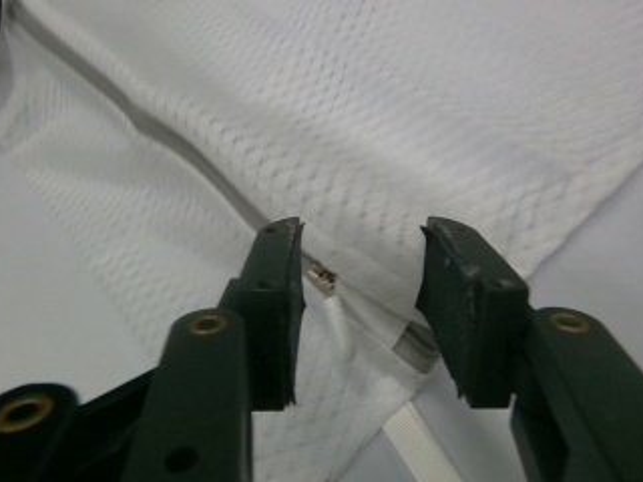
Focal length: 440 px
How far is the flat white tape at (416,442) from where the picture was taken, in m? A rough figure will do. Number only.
0.12

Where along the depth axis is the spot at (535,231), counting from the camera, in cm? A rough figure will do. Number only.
13

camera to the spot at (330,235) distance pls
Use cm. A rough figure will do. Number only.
15

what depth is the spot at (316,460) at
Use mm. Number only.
128

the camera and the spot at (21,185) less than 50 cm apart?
yes

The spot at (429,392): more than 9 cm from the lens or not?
yes

